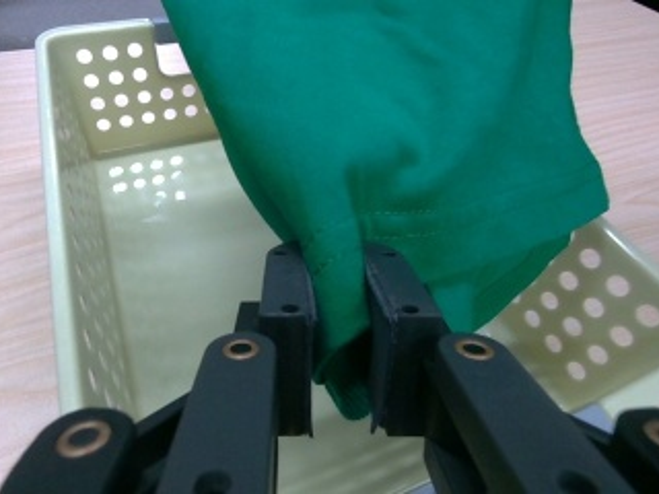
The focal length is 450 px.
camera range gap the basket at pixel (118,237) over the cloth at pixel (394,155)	120 millimeters
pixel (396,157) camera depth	133 millimeters
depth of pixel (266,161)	115 millimeters
